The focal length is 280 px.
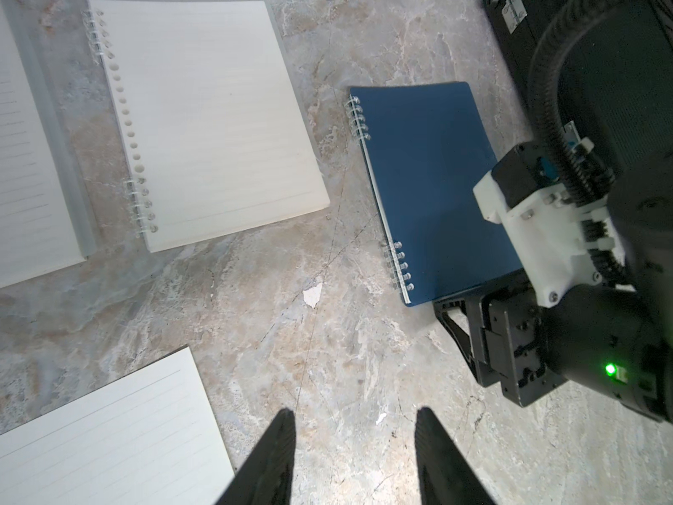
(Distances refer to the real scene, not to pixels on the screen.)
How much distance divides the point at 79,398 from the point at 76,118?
0.201 metres

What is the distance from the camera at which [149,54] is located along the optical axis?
264 millimetres

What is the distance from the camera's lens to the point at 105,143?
242 mm

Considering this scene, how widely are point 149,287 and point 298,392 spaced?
13.7cm

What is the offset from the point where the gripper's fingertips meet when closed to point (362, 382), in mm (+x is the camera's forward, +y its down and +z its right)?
(143, 51, 16)

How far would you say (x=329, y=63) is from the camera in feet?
0.983

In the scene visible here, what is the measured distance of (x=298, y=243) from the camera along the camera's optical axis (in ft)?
0.830

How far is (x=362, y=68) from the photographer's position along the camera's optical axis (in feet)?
1.002

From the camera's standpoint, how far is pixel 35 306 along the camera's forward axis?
21.2cm

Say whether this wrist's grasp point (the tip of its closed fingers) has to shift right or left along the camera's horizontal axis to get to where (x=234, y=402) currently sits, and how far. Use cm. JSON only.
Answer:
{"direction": "left", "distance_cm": 8.3}

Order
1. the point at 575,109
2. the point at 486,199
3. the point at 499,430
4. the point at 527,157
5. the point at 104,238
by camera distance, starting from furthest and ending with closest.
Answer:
the point at 575,109, the point at 499,430, the point at 104,238, the point at 486,199, the point at 527,157

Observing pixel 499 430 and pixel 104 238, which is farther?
pixel 499 430

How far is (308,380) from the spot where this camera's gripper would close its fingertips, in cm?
14.6

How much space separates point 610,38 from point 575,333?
0.350 meters

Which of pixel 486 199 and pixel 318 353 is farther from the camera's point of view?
pixel 318 353

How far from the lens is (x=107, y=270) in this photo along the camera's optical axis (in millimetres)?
223

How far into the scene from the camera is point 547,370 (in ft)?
0.559

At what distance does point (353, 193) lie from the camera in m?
0.273

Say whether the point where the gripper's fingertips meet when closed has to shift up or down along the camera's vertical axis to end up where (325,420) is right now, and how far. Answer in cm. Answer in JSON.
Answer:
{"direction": "down", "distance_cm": 7.4}

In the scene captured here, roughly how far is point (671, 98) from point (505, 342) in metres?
0.379

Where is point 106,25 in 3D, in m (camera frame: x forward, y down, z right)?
(0.265, -0.187, -0.201)

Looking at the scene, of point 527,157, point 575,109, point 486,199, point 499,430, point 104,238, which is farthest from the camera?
point 575,109

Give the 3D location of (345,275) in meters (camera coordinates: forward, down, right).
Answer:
(0.255, 0.020, 0.008)

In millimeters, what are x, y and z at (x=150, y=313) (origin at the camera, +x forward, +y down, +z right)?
(222, 43, -139)

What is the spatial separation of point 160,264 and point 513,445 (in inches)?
13.44

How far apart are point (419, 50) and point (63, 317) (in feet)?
1.336

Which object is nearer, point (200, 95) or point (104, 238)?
point (104, 238)
